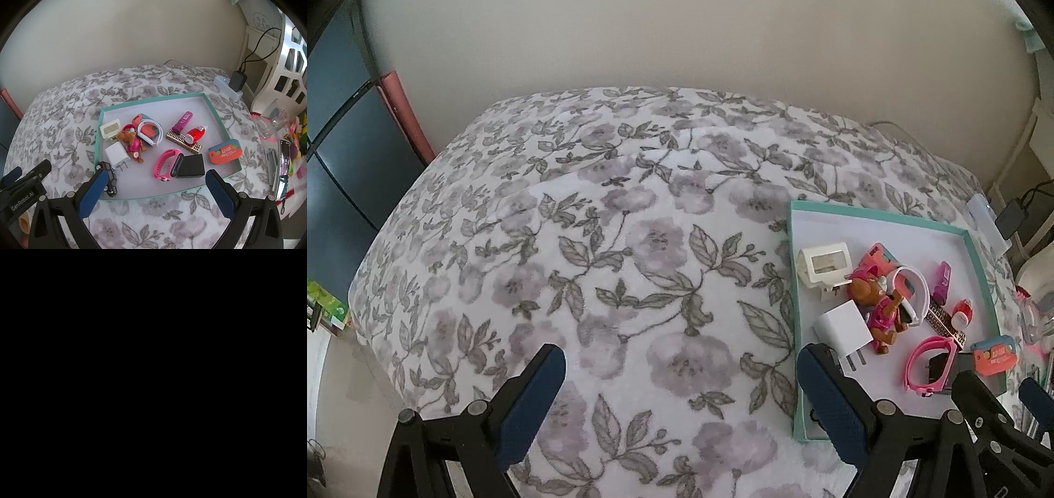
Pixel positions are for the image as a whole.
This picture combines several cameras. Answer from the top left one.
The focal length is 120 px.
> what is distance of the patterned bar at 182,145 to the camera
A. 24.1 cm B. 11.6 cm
A
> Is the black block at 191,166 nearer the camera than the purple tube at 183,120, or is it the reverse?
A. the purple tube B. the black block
B
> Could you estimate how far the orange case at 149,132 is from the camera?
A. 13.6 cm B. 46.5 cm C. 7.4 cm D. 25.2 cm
D
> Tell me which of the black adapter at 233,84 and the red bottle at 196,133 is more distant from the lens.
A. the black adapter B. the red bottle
A
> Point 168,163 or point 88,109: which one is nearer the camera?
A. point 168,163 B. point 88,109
A
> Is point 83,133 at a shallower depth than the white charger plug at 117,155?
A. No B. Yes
A
